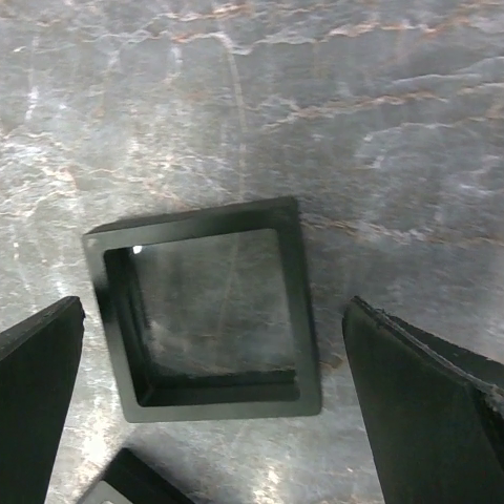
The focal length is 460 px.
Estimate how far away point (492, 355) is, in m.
0.146
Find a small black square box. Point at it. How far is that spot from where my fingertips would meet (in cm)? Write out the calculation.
Where the fingertips would meet: at (212, 304), depth ≈ 15.0 cm
Small black square box: at (217, 393), depth ≈ 16.7 cm
Forward = object depth - fingertip depth = 16.7 - 15.0 = 1.7 cm
Right of the fingertips ≈ 0.2 cm
Down from the fingertips ≈ 3.5 cm
Total distance = √(forward² + right² + down²) = √(1.7² + 0.2² + 3.5²) = 3.9 cm
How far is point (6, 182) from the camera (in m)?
0.173
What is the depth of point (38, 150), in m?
0.166
